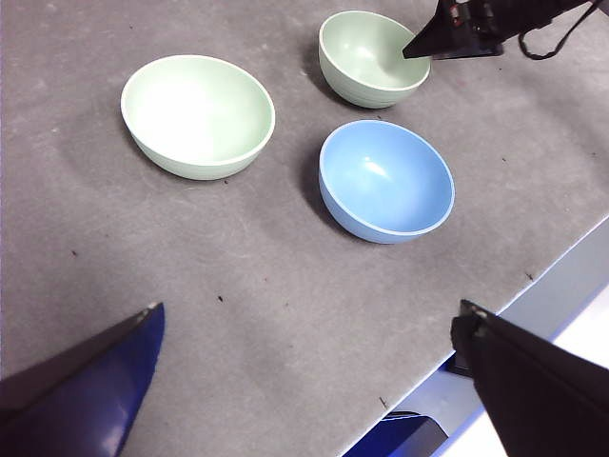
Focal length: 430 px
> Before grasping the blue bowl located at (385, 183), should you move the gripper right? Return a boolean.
true
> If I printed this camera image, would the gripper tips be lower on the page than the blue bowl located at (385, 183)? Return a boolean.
True.
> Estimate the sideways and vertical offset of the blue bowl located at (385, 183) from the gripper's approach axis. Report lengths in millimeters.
Move the gripper 80 millimeters right and 45 millimeters down.
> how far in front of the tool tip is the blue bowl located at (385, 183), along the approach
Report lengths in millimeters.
I'd say 340 millimeters.
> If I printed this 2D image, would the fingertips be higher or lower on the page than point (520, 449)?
The fingertips are higher in the 2D image.
